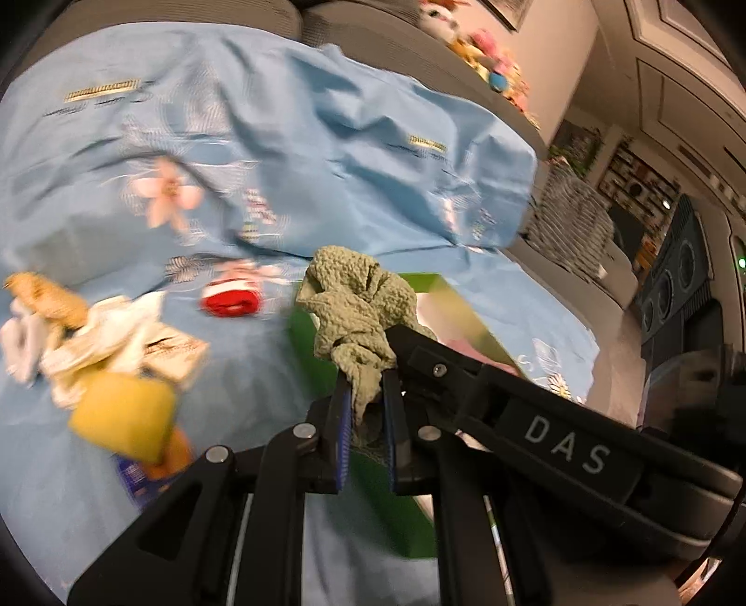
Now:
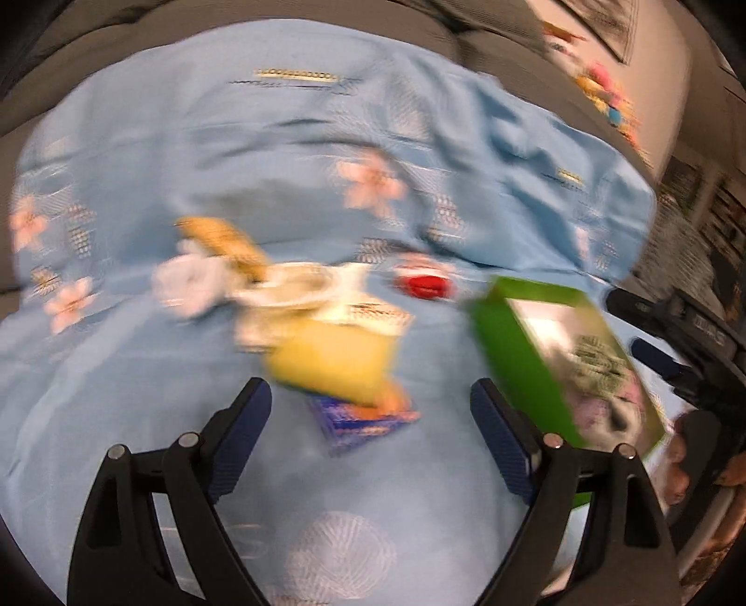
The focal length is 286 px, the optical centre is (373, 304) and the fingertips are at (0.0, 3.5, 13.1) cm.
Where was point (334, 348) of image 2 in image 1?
[113, 406]
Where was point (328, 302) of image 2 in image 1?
[124, 346]
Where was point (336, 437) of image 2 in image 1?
[137, 499]
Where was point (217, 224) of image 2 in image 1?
[26, 281]
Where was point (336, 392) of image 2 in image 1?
[125, 452]
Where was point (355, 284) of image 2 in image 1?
[154, 317]
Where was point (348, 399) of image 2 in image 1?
[137, 458]
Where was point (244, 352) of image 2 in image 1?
[65, 410]
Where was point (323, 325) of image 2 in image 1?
[106, 379]
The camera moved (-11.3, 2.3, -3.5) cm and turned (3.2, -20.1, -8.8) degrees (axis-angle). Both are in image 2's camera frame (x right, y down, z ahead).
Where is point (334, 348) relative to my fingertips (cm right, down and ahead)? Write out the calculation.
Match in image 1: (113, 406)
Lens distortion: too large to triangulate
Estimated depth: about 22.5 cm
Right of the camera = (x - centre x) * depth / focal length = (334 - 373) * 22.5 / 286 = -3.1 cm
Down from the camera = (y - centre y) * depth / focal length = (348 - 304) * 22.5 / 286 = 3.5 cm
Offset = (right, down, depth) - fingertips = (-3.1, 3.5, 22.5) - (0.0, 3.5, 13.1) = (-3.1, 0.0, 9.4) cm
Between the fingers? no
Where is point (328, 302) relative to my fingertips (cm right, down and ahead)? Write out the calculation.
Match in image 1: (124, 346)
Lens distortion: too large to triangulate
Estimated depth: about 28.3 cm
Right of the camera = (x - centre x) * depth / focal length = (328 - 373) * 28.3 / 286 = -4.5 cm
Down from the camera = (y - centre y) * depth / focal length = (302 - 304) * 28.3 / 286 = -0.2 cm
Offset = (right, down, depth) - fingertips = (-4.5, -0.2, 28.3) - (0.0, 3.5, 13.1) = (-4.5, -3.7, 15.2) cm
Between the fingers? no
